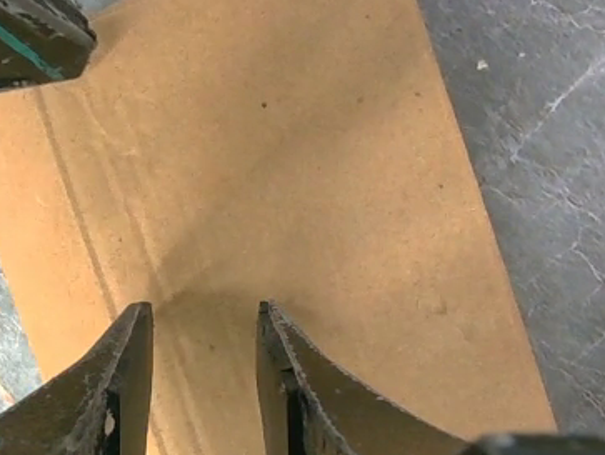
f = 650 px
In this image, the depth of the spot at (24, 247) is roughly 6.3 in.
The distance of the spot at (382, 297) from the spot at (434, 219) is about 0.8 in.
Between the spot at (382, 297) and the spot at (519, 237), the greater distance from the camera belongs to the spot at (519, 237).
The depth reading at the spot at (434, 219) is 6.0 in.
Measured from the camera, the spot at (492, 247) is 6.1 in away.
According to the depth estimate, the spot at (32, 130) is 6.0 in from the camera.
